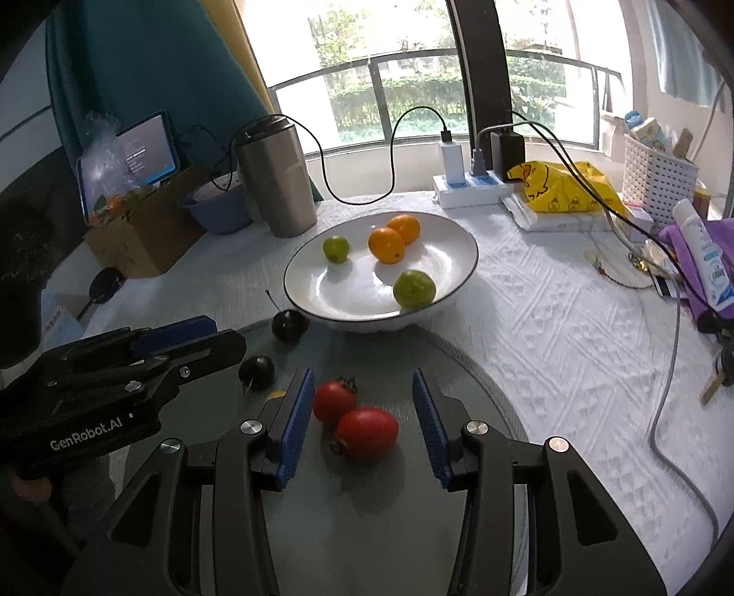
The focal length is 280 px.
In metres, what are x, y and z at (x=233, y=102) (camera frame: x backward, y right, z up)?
(-0.334, -0.207, 0.316)

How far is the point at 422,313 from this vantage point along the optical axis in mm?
186

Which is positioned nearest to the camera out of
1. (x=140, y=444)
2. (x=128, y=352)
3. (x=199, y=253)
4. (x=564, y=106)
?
(x=128, y=352)

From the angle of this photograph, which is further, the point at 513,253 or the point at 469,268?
the point at 513,253

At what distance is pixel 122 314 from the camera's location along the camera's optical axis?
34.3cm

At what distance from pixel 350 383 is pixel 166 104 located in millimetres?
660

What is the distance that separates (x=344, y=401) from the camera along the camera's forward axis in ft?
0.507

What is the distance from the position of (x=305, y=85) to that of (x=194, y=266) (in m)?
1.780

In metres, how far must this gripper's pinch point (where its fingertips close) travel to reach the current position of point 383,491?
0.070

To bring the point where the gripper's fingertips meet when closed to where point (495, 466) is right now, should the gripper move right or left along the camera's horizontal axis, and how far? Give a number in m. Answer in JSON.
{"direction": "right", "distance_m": 0.033}

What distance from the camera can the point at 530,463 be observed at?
60 millimetres

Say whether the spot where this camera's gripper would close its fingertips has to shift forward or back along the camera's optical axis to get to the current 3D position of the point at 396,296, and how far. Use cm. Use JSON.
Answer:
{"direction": "forward", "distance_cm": 8.5}

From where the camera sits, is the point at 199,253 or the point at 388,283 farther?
the point at 199,253

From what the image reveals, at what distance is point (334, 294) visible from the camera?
25.9 centimetres

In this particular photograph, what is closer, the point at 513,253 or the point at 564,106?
the point at 513,253

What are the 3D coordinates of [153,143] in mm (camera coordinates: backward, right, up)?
(-397, -434, 325)

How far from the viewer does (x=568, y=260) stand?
0.747 ft

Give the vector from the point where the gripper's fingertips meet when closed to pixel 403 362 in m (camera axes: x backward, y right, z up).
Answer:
(-0.065, 0.028, -0.008)

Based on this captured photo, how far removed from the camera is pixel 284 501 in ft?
0.435

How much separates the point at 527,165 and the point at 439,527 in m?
0.364

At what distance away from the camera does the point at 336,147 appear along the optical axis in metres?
1.789

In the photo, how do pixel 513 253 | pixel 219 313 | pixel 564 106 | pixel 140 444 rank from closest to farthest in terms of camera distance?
pixel 140 444, pixel 513 253, pixel 219 313, pixel 564 106

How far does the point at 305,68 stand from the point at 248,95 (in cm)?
166.0

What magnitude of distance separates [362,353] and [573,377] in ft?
0.510

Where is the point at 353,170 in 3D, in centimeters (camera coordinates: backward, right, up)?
(-181.4, -6.9, 89.7)

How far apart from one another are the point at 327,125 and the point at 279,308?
1.877 m

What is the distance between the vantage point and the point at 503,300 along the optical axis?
0.705 ft
